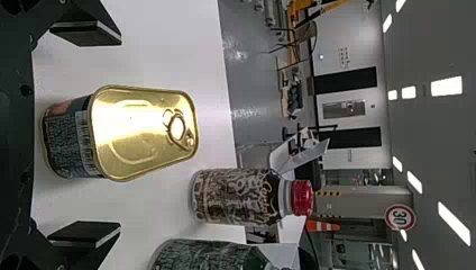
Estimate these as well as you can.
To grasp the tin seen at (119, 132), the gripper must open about 56 millimetres.
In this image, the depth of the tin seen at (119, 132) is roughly 142 millimetres.
